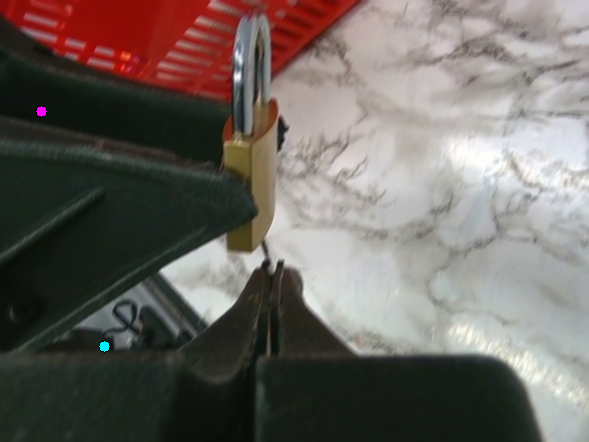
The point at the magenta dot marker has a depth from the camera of 14 centimetres.
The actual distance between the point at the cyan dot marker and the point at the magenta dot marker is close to 36 centimetres.
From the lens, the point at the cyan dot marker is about 44 centimetres away.
